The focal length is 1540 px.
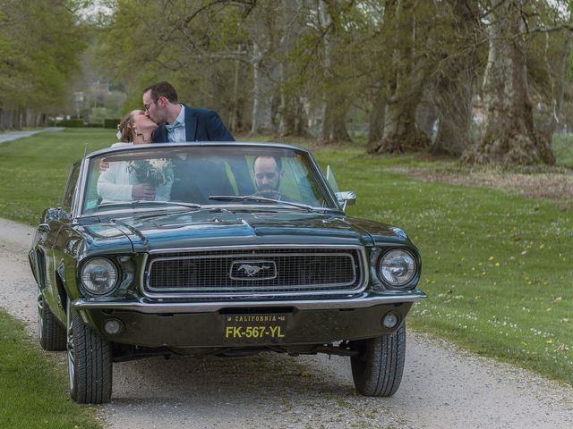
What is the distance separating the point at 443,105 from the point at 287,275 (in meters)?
46.7

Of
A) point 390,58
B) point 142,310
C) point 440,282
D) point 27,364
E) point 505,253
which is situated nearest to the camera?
point 142,310

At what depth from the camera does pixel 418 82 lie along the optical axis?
54.7m

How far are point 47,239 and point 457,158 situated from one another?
47495 millimetres

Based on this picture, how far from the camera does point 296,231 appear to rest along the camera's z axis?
28.9ft

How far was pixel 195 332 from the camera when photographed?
329 inches

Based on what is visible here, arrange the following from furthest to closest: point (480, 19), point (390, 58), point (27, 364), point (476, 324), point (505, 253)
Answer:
point (390, 58), point (480, 19), point (505, 253), point (476, 324), point (27, 364)

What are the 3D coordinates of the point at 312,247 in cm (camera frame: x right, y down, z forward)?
(15, 18, 858)

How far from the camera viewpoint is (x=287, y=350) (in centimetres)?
883

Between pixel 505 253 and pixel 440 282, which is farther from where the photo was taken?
pixel 505 253

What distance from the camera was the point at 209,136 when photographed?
490 inches

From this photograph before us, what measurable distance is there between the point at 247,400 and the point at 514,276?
1032 cm

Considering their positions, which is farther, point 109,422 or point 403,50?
point 403,50

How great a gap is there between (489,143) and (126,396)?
35.1 m

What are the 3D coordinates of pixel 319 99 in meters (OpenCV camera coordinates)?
(1.36, -4.78, 64.00)

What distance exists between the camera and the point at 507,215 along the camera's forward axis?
2885cm

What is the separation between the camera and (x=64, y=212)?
10.8m

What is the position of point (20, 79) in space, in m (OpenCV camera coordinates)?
(-13.31, -6.78, 77.01)

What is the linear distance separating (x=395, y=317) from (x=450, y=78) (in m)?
42.8

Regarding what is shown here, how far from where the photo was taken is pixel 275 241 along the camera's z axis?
8.46 m

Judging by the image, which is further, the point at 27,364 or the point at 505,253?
the point at 505,253

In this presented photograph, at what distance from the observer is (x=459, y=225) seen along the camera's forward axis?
2704cm

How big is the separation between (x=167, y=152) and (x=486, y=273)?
31.0 ft
